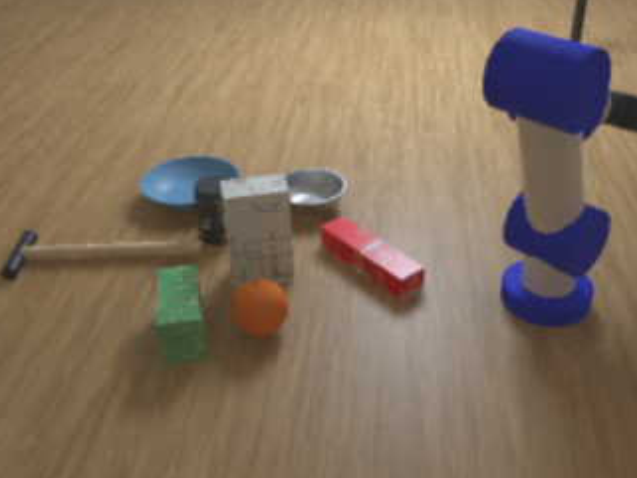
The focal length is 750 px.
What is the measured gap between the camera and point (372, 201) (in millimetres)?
1363

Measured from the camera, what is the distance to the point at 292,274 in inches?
45.63

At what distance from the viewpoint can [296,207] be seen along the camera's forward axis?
1.29 metres

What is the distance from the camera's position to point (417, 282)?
112.6 cm

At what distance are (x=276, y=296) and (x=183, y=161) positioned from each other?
51.4 centimetres

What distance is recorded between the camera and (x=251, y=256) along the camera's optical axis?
3.697 ft

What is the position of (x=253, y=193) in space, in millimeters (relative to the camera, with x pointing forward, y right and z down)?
(1075, -94, -66)

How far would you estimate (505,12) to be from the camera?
7.477 ft

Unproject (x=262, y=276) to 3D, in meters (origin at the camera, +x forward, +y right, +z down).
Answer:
(1.151, -0.085, 0.057)

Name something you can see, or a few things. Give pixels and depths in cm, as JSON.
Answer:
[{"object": "box", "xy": [179, 316], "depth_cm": 99.2}, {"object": "bowl", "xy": [181, 179], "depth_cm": 143.5}]

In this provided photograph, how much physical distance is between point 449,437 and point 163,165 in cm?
79.2

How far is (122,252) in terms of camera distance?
121.9cm

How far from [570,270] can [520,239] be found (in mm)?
79

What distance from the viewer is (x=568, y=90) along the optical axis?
0.80 meters
